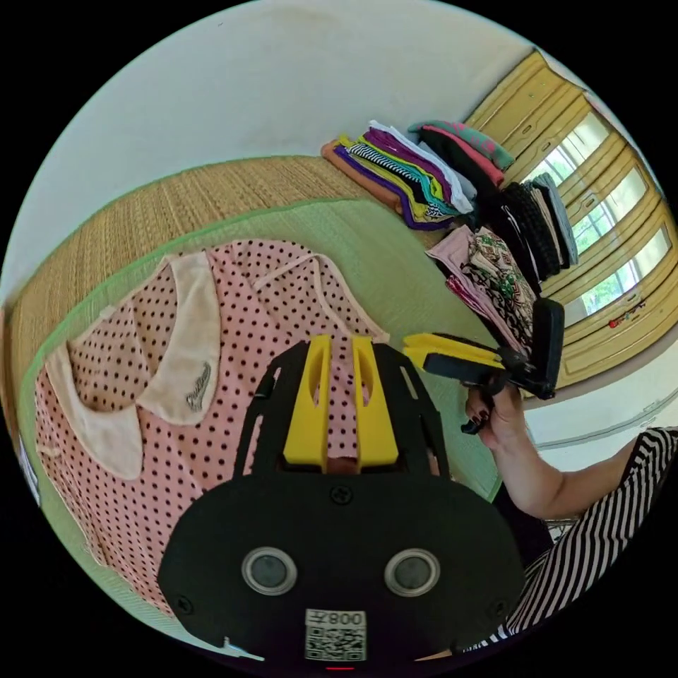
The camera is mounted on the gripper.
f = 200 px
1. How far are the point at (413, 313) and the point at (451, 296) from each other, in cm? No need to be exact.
About 19 cm.
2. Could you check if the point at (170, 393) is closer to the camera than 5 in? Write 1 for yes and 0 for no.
0
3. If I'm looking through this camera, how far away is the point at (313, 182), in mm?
About 460 mm.
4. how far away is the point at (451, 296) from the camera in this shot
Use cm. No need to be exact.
About 49 cm.
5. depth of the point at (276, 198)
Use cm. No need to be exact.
About 38 cm.
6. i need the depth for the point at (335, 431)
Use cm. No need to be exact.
About 25 cm.
